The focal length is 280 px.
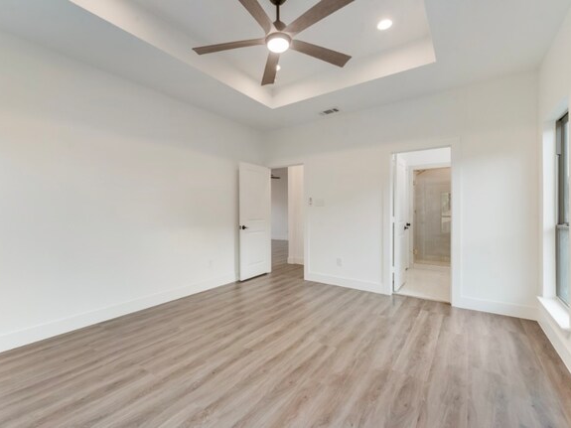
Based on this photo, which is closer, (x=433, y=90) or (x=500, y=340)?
(x=500, y=340)

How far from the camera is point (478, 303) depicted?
3475 millimetres

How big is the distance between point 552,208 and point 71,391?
4.61 metres

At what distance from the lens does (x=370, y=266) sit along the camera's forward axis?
169 inches

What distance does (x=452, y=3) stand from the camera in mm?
2211

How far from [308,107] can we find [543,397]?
3.96 m

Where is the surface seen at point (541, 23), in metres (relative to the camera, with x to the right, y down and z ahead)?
(2.18, -1.63, 2.40)

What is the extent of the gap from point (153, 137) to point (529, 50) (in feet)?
14.1

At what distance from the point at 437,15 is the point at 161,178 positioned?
11.4ft

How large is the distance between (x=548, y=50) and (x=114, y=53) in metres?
4.32

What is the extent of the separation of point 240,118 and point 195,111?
2.69 feet

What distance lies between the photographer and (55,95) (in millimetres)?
2774

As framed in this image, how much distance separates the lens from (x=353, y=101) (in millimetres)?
4041

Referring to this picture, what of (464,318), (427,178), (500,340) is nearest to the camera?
(500,340)

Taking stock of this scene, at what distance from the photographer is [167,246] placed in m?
3.83

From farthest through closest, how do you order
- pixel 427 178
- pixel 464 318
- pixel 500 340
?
pixel 427 178 > pixel 464 318 > pixel 500 340

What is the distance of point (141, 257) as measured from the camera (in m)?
3.53

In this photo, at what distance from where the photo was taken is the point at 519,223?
3.25 m

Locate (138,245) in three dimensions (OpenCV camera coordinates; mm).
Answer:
(-1878, 406, 3499)

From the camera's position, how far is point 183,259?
13.2 feet

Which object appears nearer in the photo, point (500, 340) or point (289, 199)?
point (500, 340)

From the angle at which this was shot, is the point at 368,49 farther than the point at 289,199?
No

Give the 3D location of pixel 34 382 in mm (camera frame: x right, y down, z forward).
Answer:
(-1866, 1253, 2022)
